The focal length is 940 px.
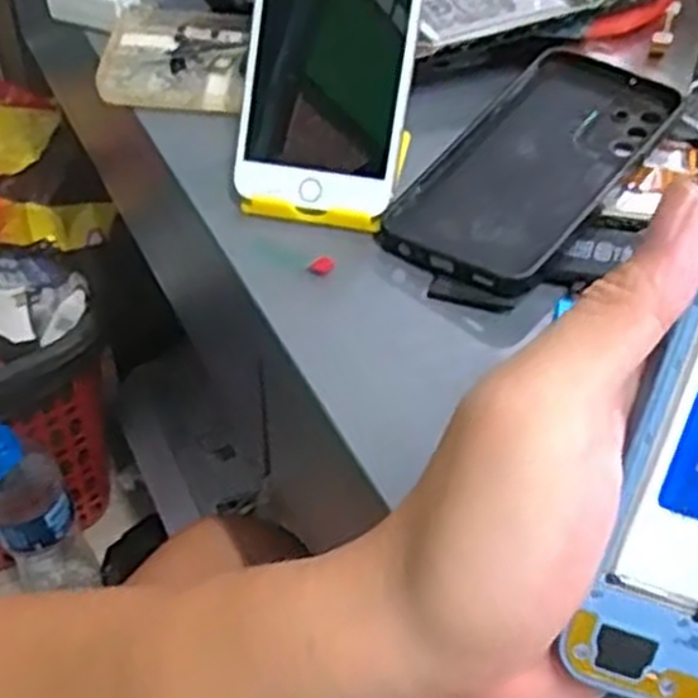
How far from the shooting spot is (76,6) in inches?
22.05

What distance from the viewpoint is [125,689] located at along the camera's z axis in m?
0.279

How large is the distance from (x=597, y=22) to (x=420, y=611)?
15.78 inches

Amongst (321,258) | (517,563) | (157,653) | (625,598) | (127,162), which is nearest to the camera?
(517,563)

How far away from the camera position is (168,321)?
1187 mm

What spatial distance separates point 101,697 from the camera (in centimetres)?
28.6

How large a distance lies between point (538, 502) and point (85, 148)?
0.897 m

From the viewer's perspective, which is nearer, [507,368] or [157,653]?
[507,368]

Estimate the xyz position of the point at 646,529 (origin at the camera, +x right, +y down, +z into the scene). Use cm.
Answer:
(8.8, 5.3, 28.0)

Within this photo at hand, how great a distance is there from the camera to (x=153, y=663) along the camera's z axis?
0.892 feet

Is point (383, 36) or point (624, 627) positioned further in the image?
point (383, 36)

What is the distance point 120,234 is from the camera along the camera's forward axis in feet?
3.300

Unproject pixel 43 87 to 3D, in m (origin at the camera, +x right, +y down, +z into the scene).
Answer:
(-0.347, -0.296, 1.065)

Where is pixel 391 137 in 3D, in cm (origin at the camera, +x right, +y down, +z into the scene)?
(1.9, -9.8, 44.0)

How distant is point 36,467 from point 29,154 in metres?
0.326

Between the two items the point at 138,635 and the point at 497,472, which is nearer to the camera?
the point at 497,472

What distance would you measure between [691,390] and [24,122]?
37.24 inches

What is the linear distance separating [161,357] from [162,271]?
1.026 ft

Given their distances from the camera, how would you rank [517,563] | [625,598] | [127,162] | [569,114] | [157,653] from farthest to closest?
[127,162] > [569,114] > [157,653] > [625,598] > [517,563]

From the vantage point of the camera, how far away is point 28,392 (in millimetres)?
902

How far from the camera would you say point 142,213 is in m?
0.963

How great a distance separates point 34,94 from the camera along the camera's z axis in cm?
107.3
